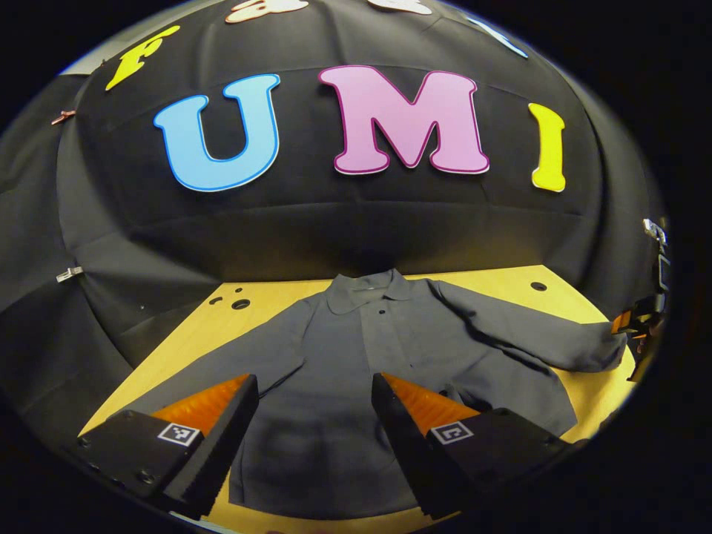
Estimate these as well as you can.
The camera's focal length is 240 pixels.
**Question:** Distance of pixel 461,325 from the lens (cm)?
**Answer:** roughly 41.1 cm

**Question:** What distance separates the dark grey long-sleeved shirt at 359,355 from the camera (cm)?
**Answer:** roughly 38.1 cm

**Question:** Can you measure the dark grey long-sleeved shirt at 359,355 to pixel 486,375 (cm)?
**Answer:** roughly 21.7 cm

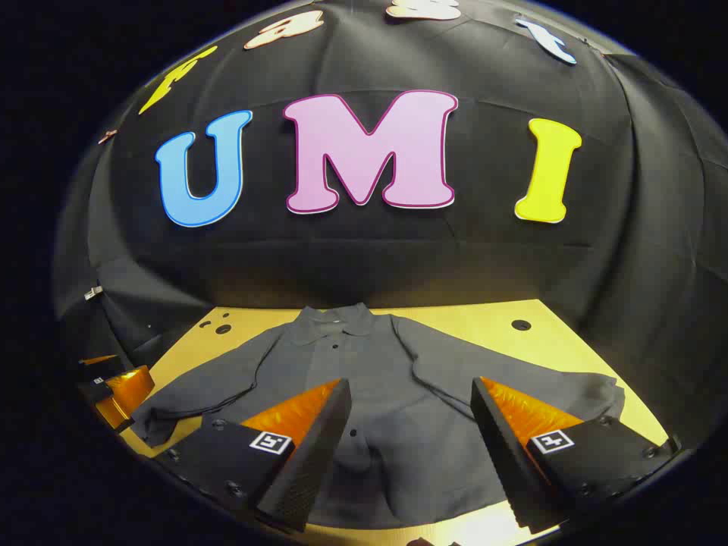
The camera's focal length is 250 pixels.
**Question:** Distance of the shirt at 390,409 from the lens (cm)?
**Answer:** roughly 33.4 cm

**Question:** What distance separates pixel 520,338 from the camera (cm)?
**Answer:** roughly 46.4 cm

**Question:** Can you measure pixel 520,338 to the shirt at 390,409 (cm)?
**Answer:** roughly 35.9 cm

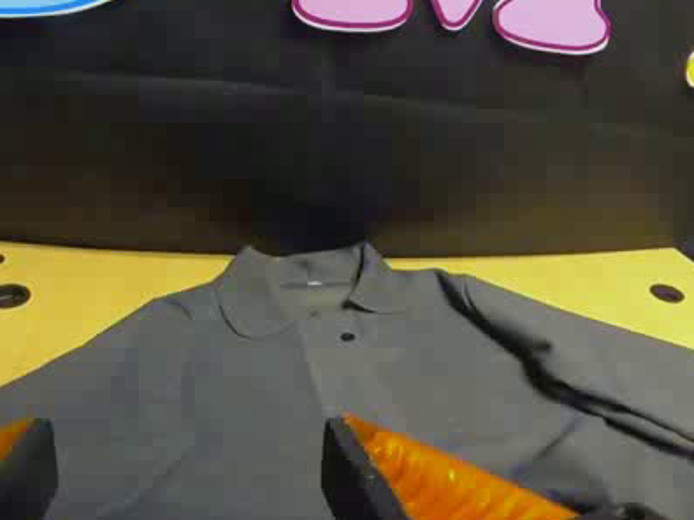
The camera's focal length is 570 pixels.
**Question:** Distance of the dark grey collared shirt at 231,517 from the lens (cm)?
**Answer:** roughly 33.8 cm

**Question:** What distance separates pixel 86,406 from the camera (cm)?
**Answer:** roughly 40.8 cm

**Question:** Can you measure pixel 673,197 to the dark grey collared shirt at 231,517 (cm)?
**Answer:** roughly 70.8 cm

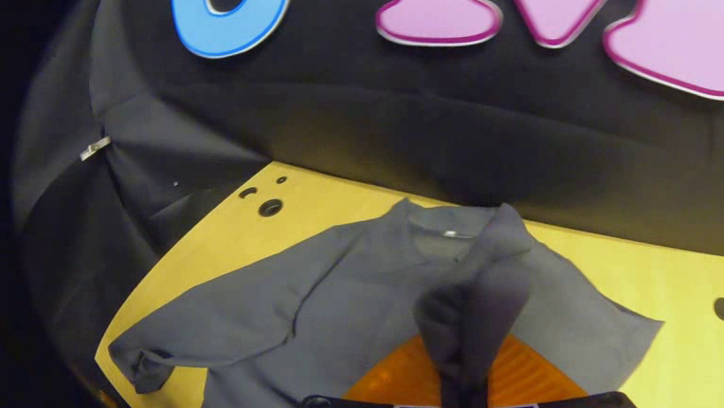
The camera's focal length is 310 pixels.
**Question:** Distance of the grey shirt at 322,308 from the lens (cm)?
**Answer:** roughly 39.3 cm

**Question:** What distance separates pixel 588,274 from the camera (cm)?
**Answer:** roughly 33.5 cm

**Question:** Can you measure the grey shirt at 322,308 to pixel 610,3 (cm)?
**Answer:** roughly 49.9 cm

